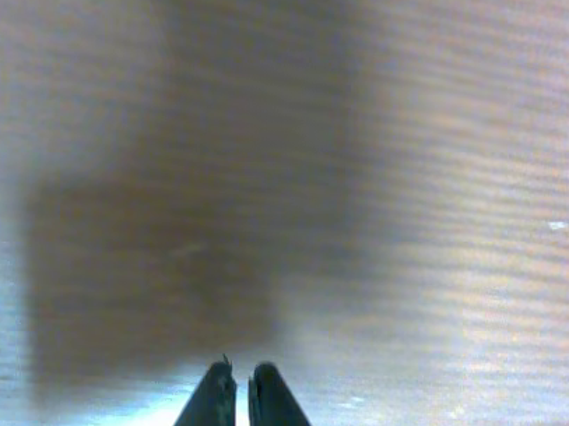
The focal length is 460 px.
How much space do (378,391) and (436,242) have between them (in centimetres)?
4.1

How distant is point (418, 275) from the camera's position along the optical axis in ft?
0.393

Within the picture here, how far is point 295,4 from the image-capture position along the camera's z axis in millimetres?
106

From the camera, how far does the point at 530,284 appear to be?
130 mm

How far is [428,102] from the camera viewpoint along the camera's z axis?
11.7 cm

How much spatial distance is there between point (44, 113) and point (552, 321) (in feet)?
0.465

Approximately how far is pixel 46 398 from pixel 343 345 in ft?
0.232

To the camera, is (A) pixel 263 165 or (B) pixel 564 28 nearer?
(A) pixel 263 165

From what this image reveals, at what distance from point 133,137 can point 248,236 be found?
3.4cm

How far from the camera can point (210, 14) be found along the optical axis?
101 millimetres

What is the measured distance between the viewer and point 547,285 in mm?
131

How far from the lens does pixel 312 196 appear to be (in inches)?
4.33

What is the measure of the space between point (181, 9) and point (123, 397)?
88 millimetres

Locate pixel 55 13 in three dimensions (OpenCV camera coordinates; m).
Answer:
(-0.048, -0.042, 0.091)

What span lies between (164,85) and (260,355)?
0.067 metres

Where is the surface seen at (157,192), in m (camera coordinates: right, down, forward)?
(-0.028, -0.005, 0.100)

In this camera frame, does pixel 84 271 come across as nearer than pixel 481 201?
Yes

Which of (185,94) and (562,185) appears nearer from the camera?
(185,94)

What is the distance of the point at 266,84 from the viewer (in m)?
0.105

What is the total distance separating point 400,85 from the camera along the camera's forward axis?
0.115 m

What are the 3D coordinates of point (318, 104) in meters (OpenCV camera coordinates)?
(0.008, -0.026, 0.109)
